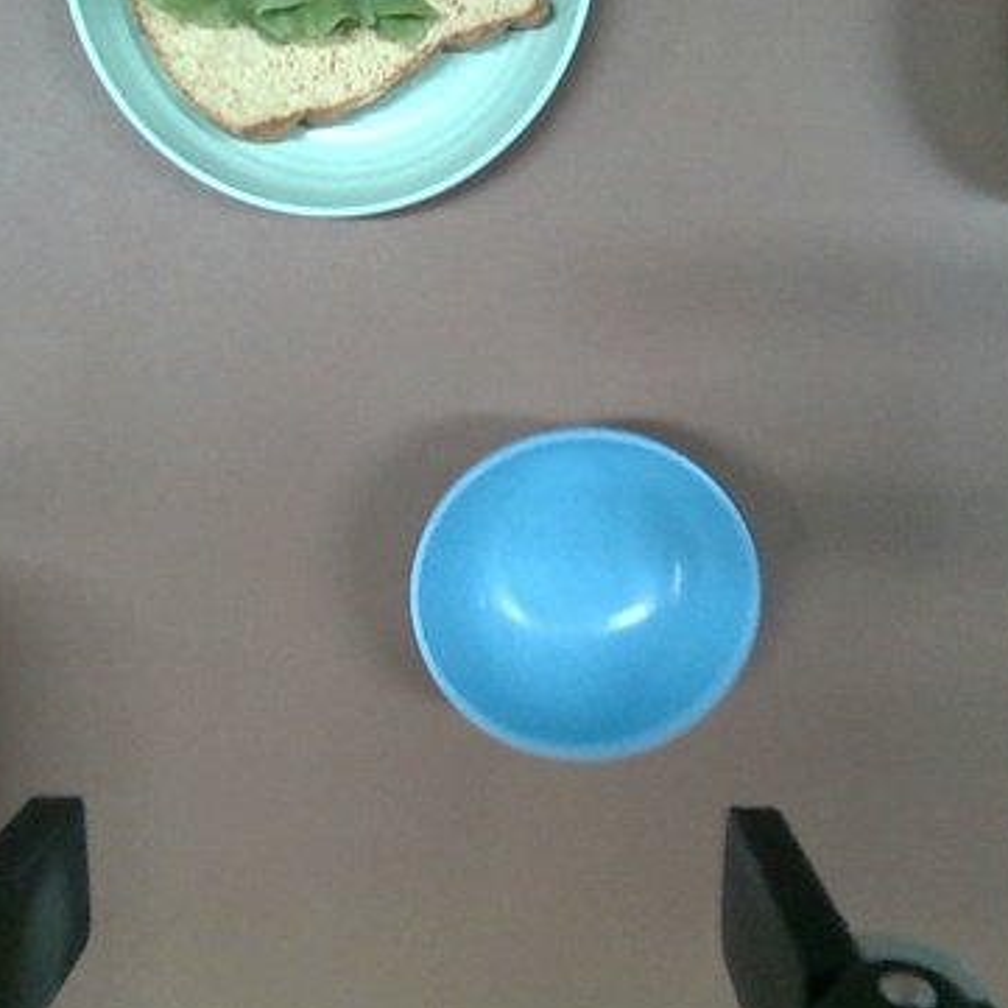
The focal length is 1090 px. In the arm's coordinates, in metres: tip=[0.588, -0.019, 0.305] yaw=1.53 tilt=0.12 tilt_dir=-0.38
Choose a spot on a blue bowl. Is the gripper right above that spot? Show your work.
Blue bowl: pixel (587, 582)
Spot straight below the gripper: (475, 479)
Error right in the image ≈ 0.045 m
Error up in the image ≈ -0.054 m
Image right, in the arm's axes = (cos(yaw), sin(yaw)) = (cos(1.53), sin(1.53)) = (0.041, 0.999)
Image up, in the arm's axes = (-sin(yaw), cos(yaw)) = (-0.999, 0.041)
Move = error right * image right + error up * image up = 0.045 * (0.041, 0.999) + (-0.054) * (-0.999, 0.041) = (0.056, 0.043) m
Goal = tip + move = (0.588, -0.019) + (0.056, 0.043) = (0.644, 0.024) m
Length of the move = sqrt(0.056^2 + 0.043^2) = 0.071 m
Lined up (within 0.02 m)? 0.071 >= 0.02, so no
